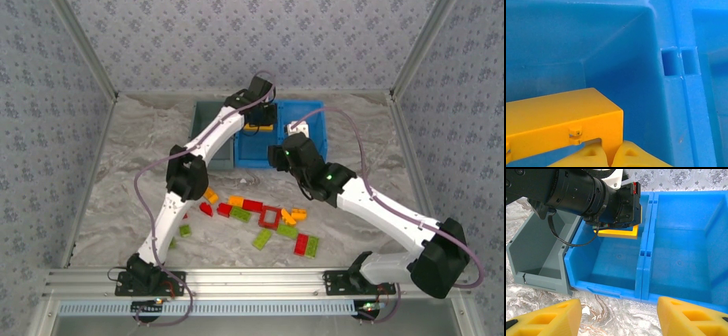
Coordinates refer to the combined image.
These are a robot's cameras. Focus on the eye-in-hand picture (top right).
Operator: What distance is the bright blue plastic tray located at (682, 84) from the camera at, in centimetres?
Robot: ~8.9 cm
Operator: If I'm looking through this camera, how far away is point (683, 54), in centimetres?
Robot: ~9.1 cm
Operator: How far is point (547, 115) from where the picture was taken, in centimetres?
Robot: ~8.2 cm
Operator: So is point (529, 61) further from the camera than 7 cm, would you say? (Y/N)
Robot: Y
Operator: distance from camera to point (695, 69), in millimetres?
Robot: ~93 mm
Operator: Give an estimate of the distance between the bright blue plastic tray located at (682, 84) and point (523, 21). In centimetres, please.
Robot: ~7.3 cm
